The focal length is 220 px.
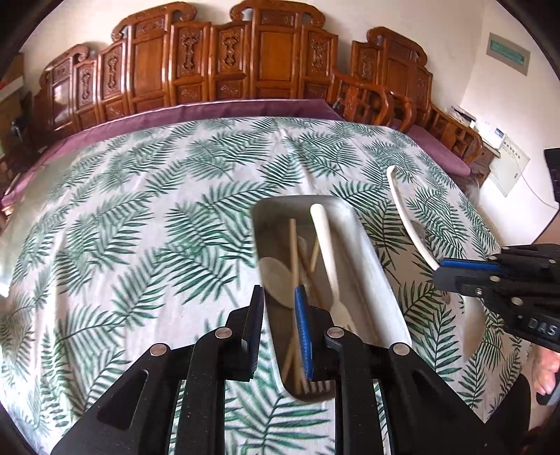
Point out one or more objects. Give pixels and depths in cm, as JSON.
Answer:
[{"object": "grey tray", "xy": [376, 280], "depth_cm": 20.3}]

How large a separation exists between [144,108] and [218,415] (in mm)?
1353

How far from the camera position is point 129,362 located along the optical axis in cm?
15.5

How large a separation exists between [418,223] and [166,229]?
0.408m

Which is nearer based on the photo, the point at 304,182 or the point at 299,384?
the point at 299,384

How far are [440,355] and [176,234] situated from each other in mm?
383

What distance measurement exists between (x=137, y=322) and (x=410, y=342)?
27.4cm

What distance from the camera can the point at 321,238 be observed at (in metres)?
0.210

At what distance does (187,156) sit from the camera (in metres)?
0.379

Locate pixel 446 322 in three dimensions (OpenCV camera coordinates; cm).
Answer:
(23.1, 11.7, 21.6)

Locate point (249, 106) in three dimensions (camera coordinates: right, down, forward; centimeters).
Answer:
(-14.3, -61.6, 87.0)

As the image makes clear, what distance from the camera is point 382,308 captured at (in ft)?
0.638

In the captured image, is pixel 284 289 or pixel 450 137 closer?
pixel 284 289

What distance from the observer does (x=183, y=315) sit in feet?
0.657

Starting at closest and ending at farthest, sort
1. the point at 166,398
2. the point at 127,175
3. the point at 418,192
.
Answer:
the point at 166,398
the point at 127,175
the point at 418,192

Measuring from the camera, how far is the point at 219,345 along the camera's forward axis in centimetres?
7.0

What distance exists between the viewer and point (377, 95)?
665 millimetres

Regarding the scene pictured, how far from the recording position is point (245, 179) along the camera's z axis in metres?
0.344
